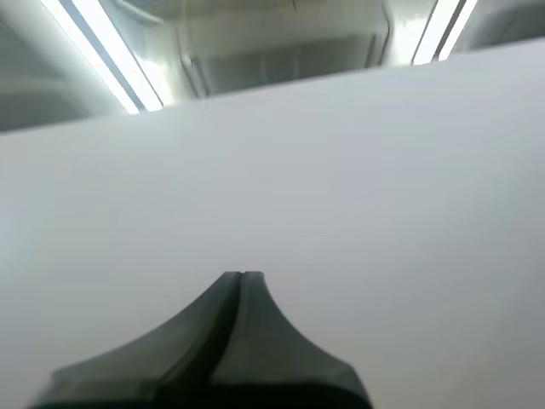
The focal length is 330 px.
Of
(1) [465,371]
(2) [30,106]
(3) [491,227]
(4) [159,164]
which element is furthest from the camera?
(2) [30,106]

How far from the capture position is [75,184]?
0.582m

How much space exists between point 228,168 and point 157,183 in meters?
0.127

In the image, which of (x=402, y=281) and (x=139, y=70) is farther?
(x=139, y=70)

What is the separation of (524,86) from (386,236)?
1.270 feet

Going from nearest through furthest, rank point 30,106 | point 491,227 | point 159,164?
point 491,227 < point 159,164 < point 30,106

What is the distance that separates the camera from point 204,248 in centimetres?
52.9

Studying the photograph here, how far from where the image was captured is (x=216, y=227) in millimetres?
539

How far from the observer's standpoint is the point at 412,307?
0.485 metres

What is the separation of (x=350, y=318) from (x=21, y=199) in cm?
59.1

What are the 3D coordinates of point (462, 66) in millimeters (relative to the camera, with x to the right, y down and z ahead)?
(346, -259, 616)

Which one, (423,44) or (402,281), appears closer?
(402,281)

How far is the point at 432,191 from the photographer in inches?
21.22

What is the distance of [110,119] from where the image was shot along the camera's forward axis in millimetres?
626

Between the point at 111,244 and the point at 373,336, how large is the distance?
17.02 inches

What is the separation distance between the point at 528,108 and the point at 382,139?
26.4 cm

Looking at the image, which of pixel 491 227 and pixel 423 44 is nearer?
pixel 491 227

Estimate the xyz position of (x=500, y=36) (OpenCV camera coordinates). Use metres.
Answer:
(1.518, -1.147, 2.244)

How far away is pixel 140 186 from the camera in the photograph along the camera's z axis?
1.883ft

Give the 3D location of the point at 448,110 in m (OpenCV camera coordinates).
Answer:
(0.302, -0.166, 0.585)

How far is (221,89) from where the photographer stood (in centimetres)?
232.2

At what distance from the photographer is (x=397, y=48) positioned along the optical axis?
7.254ft

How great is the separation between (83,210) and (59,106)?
7.195 ft
